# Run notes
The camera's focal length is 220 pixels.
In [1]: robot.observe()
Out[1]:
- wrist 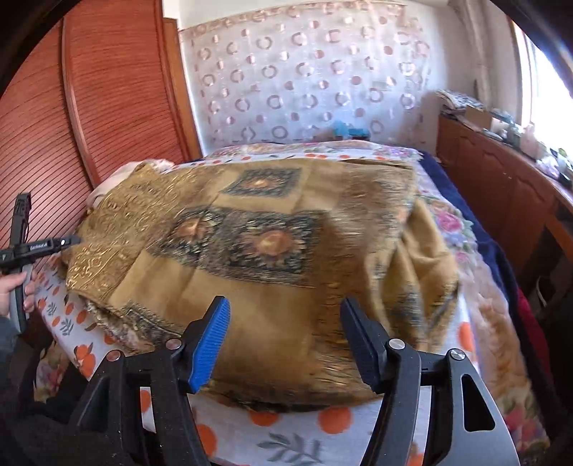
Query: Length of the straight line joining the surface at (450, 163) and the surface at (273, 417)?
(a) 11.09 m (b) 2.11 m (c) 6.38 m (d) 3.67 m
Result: (b) 2.11 m
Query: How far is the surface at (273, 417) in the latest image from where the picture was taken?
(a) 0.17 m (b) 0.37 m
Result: (a) 0.17 m
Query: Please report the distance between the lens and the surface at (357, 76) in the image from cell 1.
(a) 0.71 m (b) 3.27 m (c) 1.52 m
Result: (c) 1.52 m
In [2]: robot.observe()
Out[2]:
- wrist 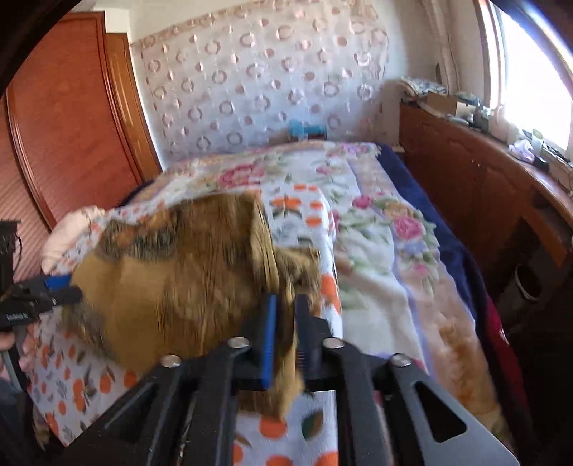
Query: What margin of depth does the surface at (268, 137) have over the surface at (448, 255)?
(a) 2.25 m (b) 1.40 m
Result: (b) 1.40 m
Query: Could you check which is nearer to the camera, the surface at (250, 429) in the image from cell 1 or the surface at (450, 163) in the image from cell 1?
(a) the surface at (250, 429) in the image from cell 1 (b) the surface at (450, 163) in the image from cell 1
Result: (a) the surface at (250, 429) in the image from cell 1
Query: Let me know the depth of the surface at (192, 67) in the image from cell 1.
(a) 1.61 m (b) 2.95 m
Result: (a) 1.61 m
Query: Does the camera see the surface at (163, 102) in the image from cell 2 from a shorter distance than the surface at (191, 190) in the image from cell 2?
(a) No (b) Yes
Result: (a) No
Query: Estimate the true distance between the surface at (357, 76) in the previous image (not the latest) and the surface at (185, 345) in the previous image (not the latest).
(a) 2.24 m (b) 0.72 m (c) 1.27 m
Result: (a) 2.24 m
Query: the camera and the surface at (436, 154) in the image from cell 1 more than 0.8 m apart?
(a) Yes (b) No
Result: (a) Yes
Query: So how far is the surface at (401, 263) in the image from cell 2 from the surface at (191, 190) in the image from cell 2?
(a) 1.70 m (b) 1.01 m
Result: (b) 1.01 m
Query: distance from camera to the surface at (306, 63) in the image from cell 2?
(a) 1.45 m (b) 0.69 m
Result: (a) 1.45 m
